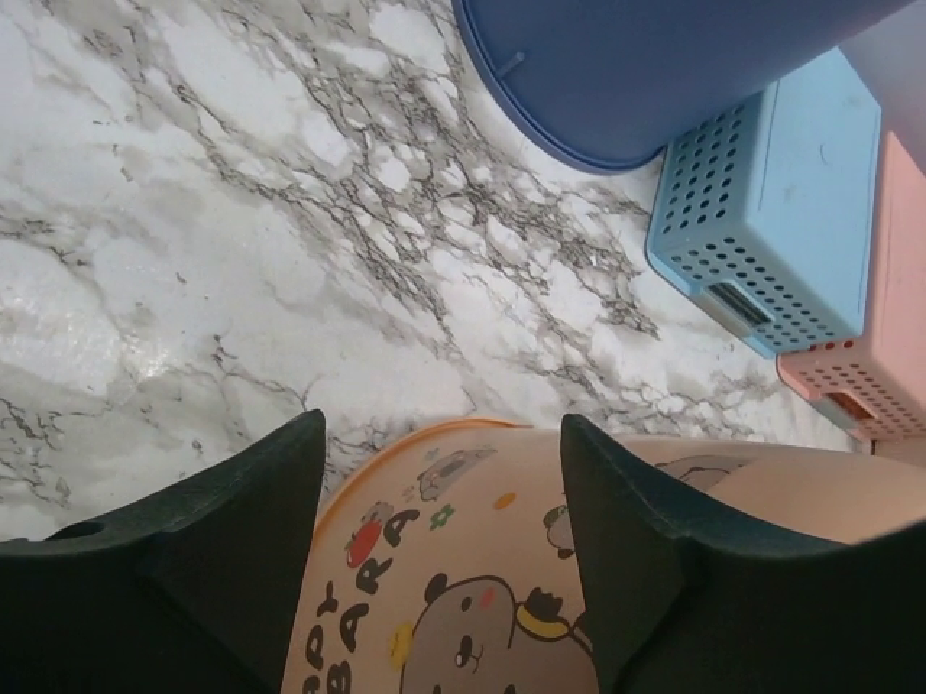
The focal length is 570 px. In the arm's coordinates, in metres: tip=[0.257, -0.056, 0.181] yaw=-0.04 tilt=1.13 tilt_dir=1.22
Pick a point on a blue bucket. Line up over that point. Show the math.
Blue bucket: at (602, 80)
Where the gripper would land: (270, 436)
Error right in the picture: about 0.178 m
Error up in the picture: about 0.228 m
Picture right, in the arm's axes = (cos(yaw), sin(yaw)) = (cos(-0.04), sin(-0.04)) = (0.999, -0.040)
Picture up, in the arm's axes = (-sin(yaw), cos(yaw)) = (0.040, 0.999)
Move = error right * picture right + error up * picture up = 0.178 * (0.999, -0.040) + 0.228 * (0.040, 0.999) = (0.187, 0.221) m
New position = tip + move = (0.257, -0.056) + (0.187, 0.221) = (0.444, 0.165) m
Distance to move = sqrt(0.187^2 + 0.221^2) = 0.289 m
Lined up before the move (within 0.02 m)? 0.289 >= 0.02, so no
